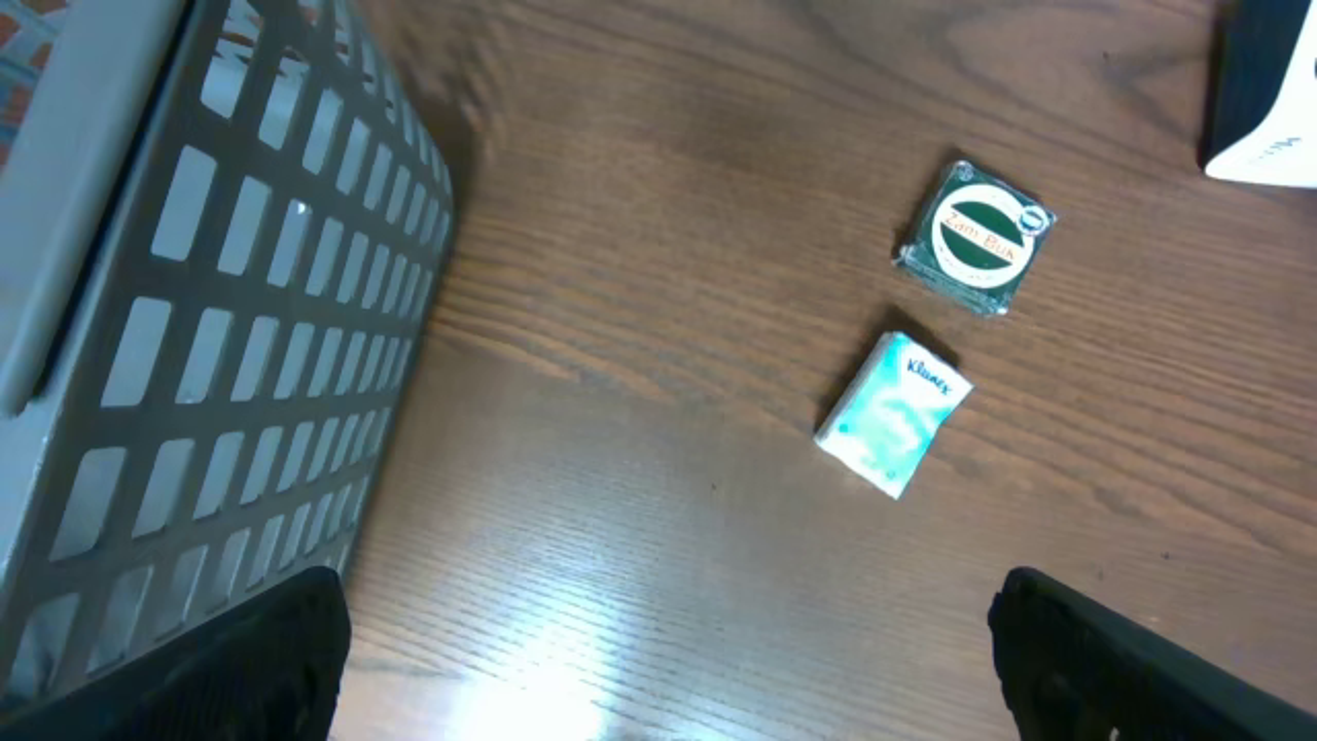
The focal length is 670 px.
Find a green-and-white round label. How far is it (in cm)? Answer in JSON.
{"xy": [984, 225], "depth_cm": 35.7}
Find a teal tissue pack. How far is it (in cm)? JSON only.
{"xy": [908, 392], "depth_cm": 34.8}
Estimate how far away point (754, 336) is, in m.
0.382
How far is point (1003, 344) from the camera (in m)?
0.379
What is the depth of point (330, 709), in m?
0.095
